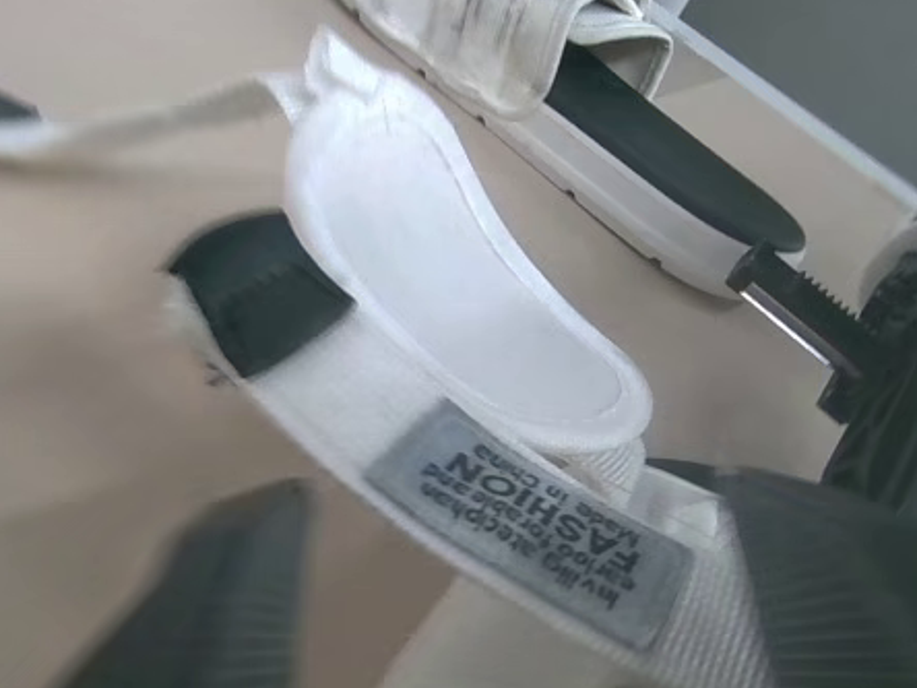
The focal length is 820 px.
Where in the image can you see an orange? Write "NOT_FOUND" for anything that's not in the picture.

NOT_FOUND

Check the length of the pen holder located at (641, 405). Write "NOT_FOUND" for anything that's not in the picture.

NOT_FOUND

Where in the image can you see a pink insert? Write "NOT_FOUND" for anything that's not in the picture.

NOT_FOUND

